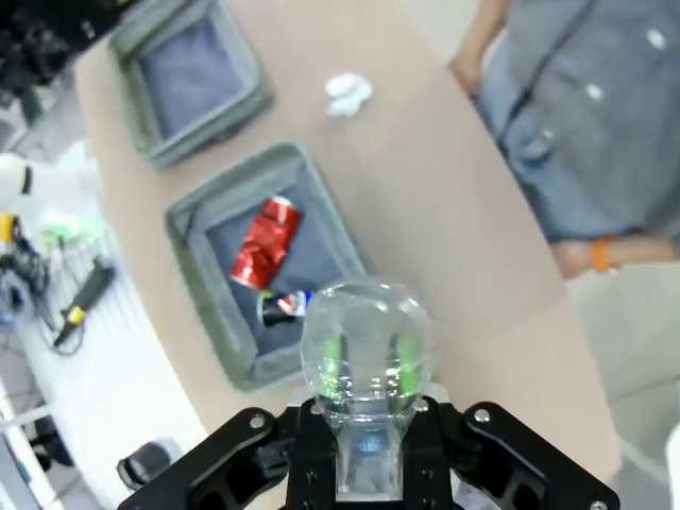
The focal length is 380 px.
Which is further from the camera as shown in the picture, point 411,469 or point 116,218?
point 116,218

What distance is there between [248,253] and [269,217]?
56mm

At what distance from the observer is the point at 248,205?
0.557 metres

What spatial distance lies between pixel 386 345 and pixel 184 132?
50.0cm

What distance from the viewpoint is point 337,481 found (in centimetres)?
9.3

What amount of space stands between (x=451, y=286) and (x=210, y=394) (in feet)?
1.297

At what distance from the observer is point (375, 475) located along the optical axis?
0.304 ft

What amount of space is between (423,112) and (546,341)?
1.273ft

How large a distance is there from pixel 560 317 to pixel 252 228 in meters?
0.467

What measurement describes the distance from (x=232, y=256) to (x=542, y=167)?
46.9 centimetres

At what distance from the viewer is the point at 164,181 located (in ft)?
1.906

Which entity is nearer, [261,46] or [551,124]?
[551,124]

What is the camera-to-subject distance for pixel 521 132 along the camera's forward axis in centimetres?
48.1

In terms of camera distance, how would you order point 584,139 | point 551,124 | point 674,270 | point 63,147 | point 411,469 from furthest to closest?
point 63,147 → point 674,270 → point 551,124 → point 584,139 → point 411,469

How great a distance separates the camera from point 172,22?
1.859 ft

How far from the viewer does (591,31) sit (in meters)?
0.284

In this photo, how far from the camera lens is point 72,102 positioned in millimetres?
1617

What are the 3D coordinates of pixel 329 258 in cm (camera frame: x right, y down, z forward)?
(-1.1, -0.9, 54.4)

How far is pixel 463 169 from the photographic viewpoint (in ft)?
1.756

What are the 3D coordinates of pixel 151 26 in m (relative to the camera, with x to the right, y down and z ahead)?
(-0.332, -0.425, 0.544)

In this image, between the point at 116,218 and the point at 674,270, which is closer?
the point at 116,218

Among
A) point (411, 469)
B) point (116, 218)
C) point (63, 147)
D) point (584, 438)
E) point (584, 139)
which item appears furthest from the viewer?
point (63, 147)

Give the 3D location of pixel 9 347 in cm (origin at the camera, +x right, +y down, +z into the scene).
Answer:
(-88.0, 22.2, 75.4)
